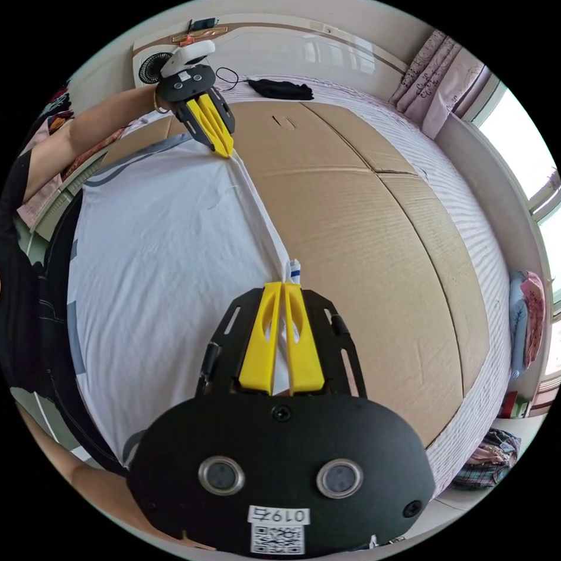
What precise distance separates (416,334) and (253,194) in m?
0.377

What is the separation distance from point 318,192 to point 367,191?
0.130 meters

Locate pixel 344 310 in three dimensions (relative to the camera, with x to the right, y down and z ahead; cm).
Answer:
(9.3, 4.3, 22.8)

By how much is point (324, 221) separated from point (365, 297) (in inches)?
5.57

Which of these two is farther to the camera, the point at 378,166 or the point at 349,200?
the point at 378,166

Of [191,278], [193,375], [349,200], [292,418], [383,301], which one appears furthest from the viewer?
[349,200]

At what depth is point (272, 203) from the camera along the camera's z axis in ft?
0.868

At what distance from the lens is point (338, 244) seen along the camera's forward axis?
0.851ft

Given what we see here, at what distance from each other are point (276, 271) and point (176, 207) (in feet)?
0.656

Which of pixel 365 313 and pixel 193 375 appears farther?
pixel 365 313

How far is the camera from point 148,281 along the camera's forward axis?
19.3cm

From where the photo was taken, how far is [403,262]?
271 mm

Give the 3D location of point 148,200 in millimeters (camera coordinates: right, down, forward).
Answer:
(-242, -149, 228)

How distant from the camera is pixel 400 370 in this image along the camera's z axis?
0.209 m

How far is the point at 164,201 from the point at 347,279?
333 mm

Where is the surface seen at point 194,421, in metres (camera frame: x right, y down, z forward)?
(-0.029, 0.046, 0.038)

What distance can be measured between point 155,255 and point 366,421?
0.284 meters

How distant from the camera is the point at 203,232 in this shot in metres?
0.219

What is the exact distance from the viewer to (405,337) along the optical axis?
22.7 centimetres

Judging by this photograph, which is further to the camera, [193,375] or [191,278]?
[191,278]

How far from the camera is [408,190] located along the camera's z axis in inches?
13.88

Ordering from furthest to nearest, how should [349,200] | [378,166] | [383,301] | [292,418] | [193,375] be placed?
1. [378,166]
2. [349,200]
3. [383,301]
4. [193,375]
5. [292,418]

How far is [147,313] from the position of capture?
0.594 ft
